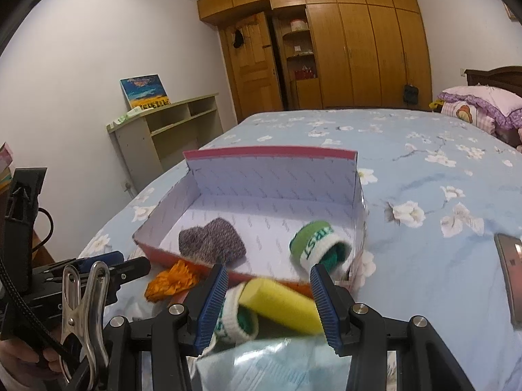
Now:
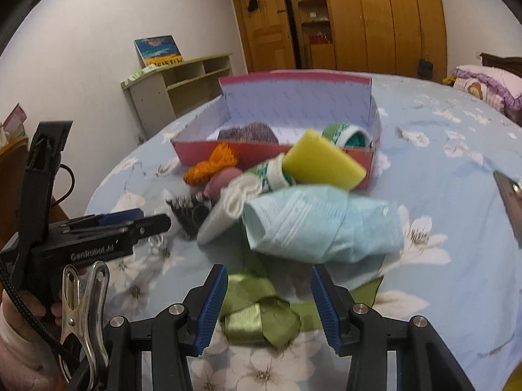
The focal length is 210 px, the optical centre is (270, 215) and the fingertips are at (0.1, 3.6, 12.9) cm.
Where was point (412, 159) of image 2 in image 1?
[405, 253]
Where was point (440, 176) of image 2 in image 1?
[437, 270]
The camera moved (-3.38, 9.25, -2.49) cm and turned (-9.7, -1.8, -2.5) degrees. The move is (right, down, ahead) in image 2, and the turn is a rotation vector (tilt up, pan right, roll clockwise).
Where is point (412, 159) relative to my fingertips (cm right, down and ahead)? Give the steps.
In image 1: (405, 253)
Lens distortion: too large to triangulate
Estimated depth ≈ 23.1 cm
Right of the camera ≈ 19.5 cm
Down from the camera ≈ -7.6 cm
From the fingertips = (right, down, depth) - fingertips = (19.5, -7.6, 23.1) - (0.1, 3.6, 12.9) = (19.4, -11.2, 10.2) cm
Is that point where the fingertips would close? no
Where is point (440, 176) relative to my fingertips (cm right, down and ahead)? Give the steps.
In image 1: (437, 270)
Lens distortion: too large to triangulate
Estimated depth ≈ 20.0 cm
Right of the camera ≈ 21.9 cm
Down from the camera ≈ -5.0 cm
From the fingertips = (right, down, depth) - fingertips = (21.9, -5.0, 20.0) - (0.1, 3.6, 12.9) = (21.8, -8.6, 7.1) cm
Is that point where the fingertips would close? no
